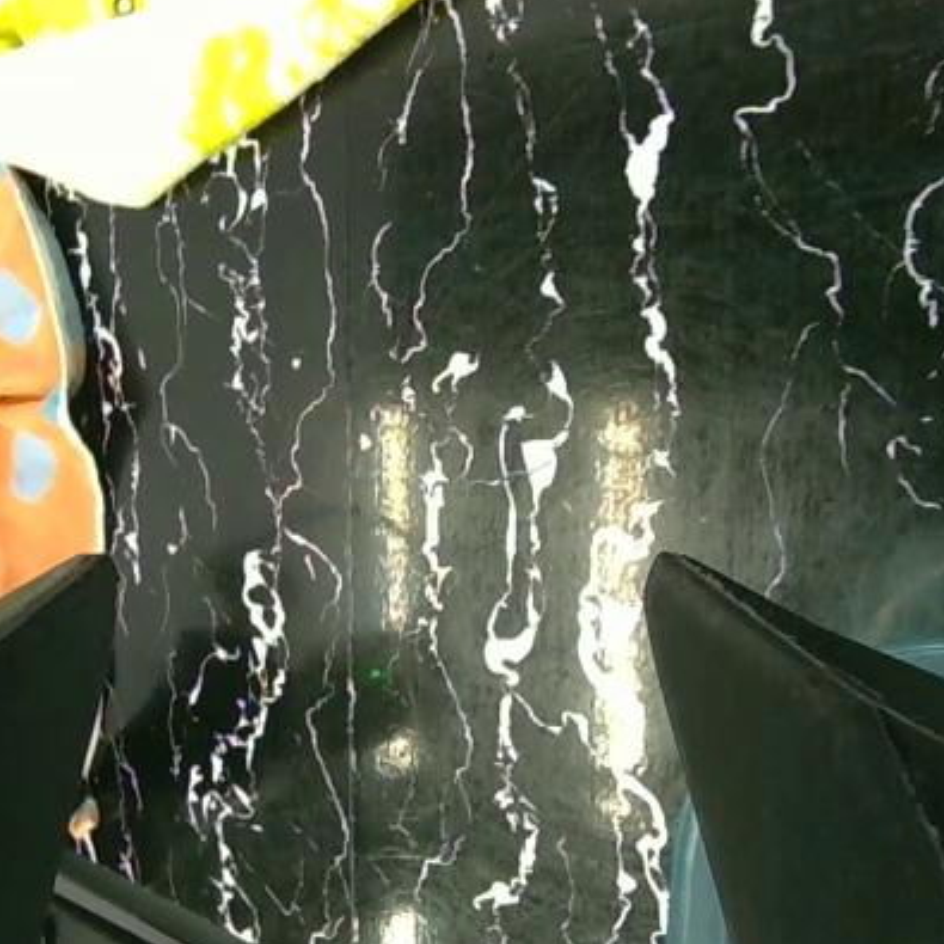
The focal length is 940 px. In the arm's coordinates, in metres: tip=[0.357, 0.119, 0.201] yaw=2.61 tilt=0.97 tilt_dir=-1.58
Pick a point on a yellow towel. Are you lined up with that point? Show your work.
Yellow towel: pixel (89, 27)
Spot straight below the gripper: (734, 472)
Offset right in the picture ≈ -0.291 m
Offset up in the picture ≈ 0.198 m
Picture right, in the arm's axes = (cos(yaw), sin(yaw)) = (cos(2.61), sin(2.61)) = (-0.862, 0.507)
Picture up, in the arm's axes = (-sin(yaw), cos(yaw)) = (-0.507, -0.862)
Move = offset right · picture right + offset up · picture up = -0.291 · (-0.862, 0.507) + 0.198 · (-0.507, -0.862) = (0.150, -0.318) m
Target = tip + move = (0.357, 0.119) + (0.150, -0.318) = (0.507, -0.199) m
Distance to move = √(0.150² + (-0.318)²) = 0.352 m
Lined up (within 0.02 m)? 0.352 ≥ 0.02, so no
